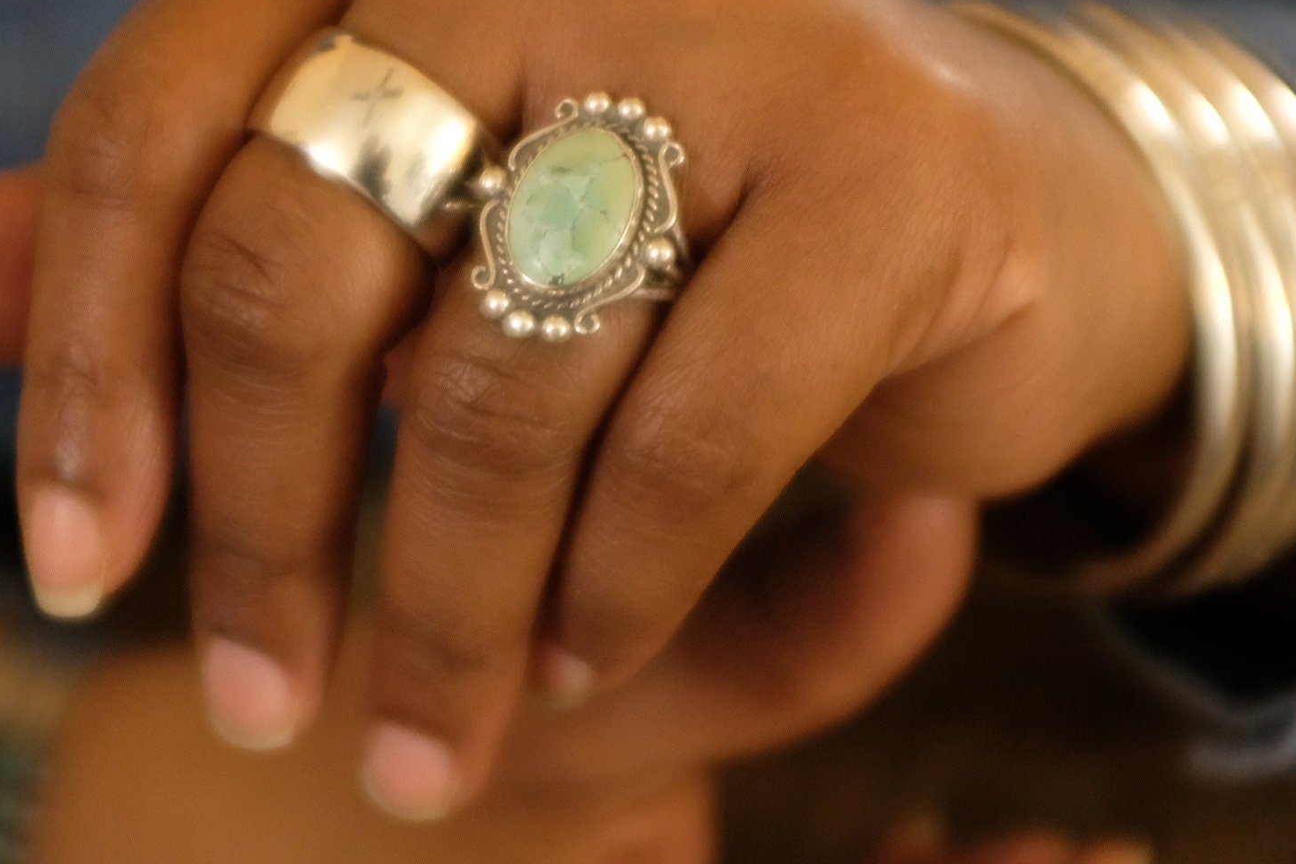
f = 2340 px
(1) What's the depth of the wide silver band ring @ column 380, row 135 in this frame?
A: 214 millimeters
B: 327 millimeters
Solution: A
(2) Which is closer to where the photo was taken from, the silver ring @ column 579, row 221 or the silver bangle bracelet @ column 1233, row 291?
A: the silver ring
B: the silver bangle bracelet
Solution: A
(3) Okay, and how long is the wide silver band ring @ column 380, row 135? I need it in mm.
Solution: 22 millimeters.
